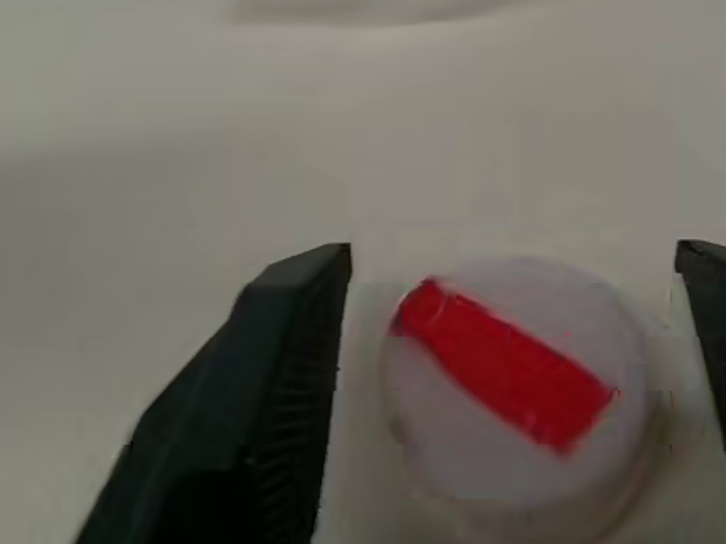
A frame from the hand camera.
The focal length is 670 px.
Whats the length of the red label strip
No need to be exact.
3 cm

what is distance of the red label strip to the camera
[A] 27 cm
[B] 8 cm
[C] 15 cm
B

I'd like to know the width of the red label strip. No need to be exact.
1 cm

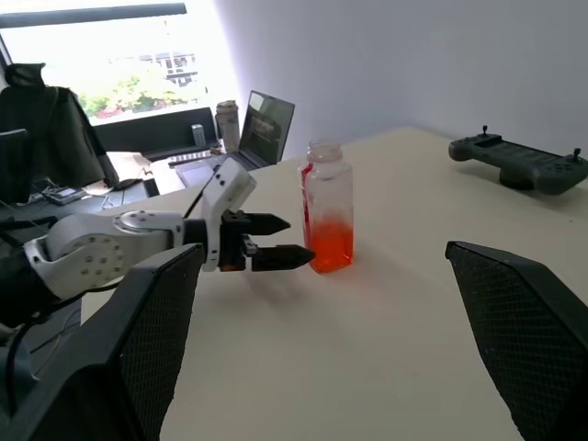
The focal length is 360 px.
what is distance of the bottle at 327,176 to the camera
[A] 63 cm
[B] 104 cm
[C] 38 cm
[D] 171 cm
C

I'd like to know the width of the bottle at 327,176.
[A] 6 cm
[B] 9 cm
A

